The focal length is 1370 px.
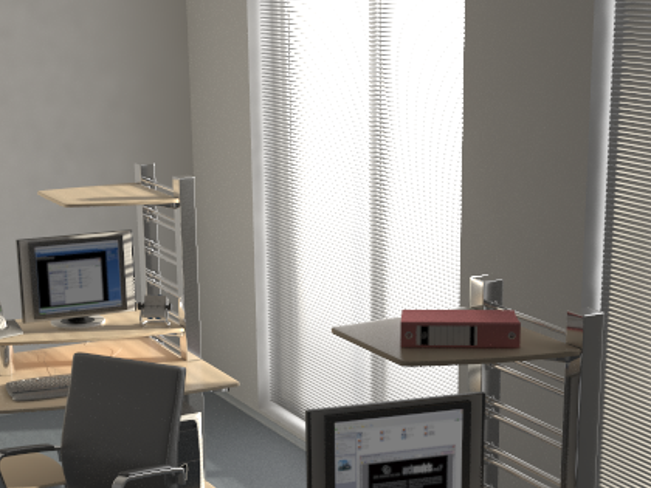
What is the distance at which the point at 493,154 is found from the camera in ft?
17.8

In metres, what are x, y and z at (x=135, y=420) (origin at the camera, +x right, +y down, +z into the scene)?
(-0.70, 0.65, 5.06)

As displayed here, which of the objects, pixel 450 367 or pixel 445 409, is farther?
pixel 450 367

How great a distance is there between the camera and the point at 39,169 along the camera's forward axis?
7.69 m

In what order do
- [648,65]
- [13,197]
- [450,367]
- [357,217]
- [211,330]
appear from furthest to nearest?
[211,330] > [13,197] > [357,217] > [450,367] > [648,65]

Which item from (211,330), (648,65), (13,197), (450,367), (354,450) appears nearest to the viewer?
(354,450)

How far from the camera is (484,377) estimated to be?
4117 millimetres

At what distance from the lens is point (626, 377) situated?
195 inches

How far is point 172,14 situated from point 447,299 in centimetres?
282

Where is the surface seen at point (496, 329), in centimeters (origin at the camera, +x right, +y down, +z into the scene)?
(46, 23, 367)

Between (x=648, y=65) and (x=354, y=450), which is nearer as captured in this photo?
(x=354, y=450)

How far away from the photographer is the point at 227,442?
730 cm

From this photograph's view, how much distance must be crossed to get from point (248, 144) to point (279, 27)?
679 mm

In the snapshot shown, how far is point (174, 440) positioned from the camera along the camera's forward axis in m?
5.02

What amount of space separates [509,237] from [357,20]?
1.51 metres

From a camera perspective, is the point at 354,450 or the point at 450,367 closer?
the point at 354,450

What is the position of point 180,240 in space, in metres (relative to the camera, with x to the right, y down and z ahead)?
(-0.64, -0.01, 6.13)

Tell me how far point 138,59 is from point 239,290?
55.6 inches

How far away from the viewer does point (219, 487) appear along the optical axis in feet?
21.9

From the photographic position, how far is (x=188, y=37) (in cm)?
798

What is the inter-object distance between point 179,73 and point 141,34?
0.31m

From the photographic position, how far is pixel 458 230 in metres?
5.87

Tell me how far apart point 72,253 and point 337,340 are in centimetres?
146
